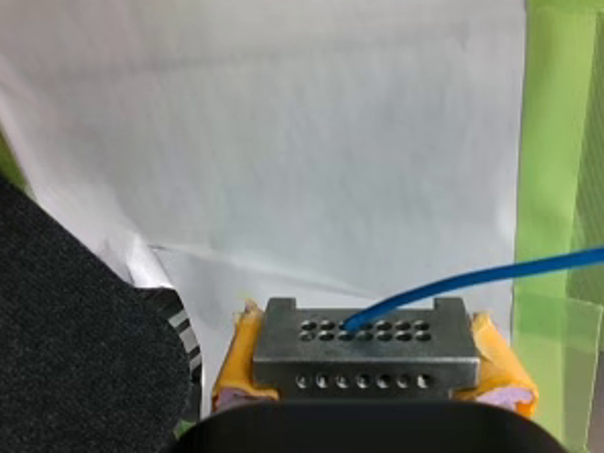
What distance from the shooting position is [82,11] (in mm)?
352

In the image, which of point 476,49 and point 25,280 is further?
point 25,280

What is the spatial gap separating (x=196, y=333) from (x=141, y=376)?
0.051m

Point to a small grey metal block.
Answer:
(368,333)

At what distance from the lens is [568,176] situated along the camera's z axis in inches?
9.33

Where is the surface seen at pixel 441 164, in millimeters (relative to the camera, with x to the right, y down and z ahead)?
(62, -28, 271)

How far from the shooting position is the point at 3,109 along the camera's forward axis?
0.444 metres

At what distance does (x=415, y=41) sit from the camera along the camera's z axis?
0.251m

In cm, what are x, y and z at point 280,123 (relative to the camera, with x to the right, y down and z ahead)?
(-1.1, -5.4, 32.4)

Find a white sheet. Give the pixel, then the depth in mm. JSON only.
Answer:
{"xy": [276, 119], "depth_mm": 324}

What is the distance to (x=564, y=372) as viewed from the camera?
0.282m

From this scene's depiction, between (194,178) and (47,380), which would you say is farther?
(47,380)

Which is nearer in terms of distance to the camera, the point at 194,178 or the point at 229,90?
the point at 229,90

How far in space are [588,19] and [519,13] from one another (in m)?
0.024

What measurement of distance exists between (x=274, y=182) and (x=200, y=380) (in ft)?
0.753

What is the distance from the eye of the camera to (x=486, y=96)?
0.243 meters

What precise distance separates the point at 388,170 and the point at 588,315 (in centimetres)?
11.2

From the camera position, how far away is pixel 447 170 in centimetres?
27.0

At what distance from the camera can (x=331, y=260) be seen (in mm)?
350
